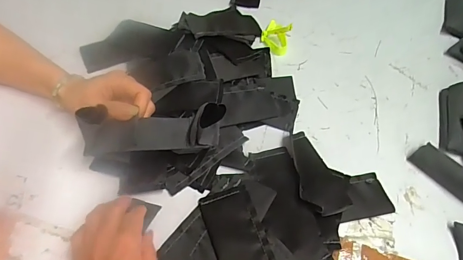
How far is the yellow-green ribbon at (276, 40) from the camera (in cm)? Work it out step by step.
Edge pixels: (279, 24), (272, 54)
True size ≈ 4.5 cm
Size in pixels = √((279 - 272)² + (54 - 24)²) = 31 px
Focal length ≈ 360 px
Depth = focal length × true size / size in pixels = 360 × 4.5 / 31 = 52.3 cm
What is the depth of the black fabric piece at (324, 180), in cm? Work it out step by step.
Edge pixels: (291, 136), (351, 205)
True size ≈ 10.8 cm
Size in pixels = √((351 - 291)² + (205 - 136)²) = 91 px
Depth = focal length × true size / size in pixels = 360 × 10.8 / 91 = 42.7 cm
